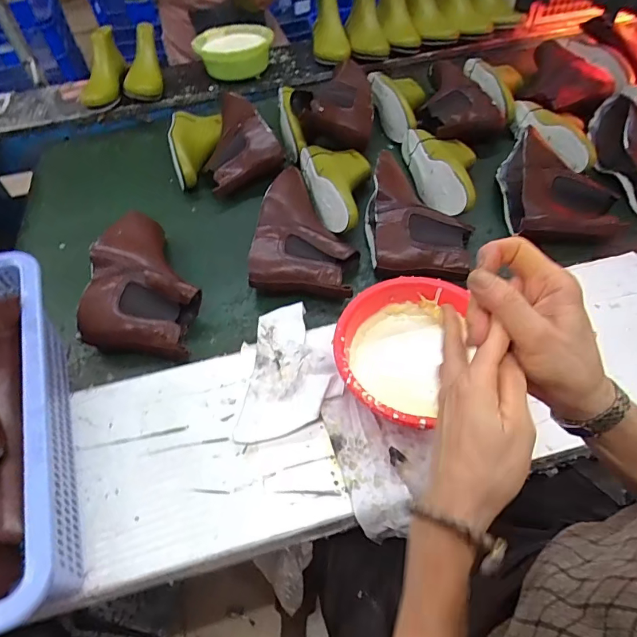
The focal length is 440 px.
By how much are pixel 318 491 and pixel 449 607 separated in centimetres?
23.6

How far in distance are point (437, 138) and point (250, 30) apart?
58.2cm

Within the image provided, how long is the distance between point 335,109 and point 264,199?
0.258 m

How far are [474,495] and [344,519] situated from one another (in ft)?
0.790

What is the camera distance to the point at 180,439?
0.521m

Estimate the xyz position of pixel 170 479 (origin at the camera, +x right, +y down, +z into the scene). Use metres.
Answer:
(-0.166, 0.180, 0.496)

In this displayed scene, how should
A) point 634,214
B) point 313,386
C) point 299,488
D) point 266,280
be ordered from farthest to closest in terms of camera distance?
point 634,214
point 266,280
point 313,386
point 299,488

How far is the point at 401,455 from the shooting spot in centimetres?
49.5

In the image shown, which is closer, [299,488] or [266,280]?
[299,488]

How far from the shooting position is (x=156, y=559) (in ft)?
1.472

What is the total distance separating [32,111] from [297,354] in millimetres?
967

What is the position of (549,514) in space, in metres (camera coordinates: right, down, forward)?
(0.266, 0.227, 0.511)

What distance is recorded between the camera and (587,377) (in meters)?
0.302

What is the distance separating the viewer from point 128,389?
0.559m

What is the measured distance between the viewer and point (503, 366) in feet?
1.027

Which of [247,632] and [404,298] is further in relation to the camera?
[247,632]

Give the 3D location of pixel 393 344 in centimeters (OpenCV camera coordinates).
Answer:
(9.5, 3.3, 55.8)

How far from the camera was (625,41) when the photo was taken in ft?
3.680

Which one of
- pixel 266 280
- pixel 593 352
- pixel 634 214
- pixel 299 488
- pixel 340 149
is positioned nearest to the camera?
pixel 593 352

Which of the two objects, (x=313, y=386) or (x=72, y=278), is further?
(x=72, y=278)

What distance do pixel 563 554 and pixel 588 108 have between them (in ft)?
3.063

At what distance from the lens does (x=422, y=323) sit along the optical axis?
0.581m

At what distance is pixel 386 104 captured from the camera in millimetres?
925
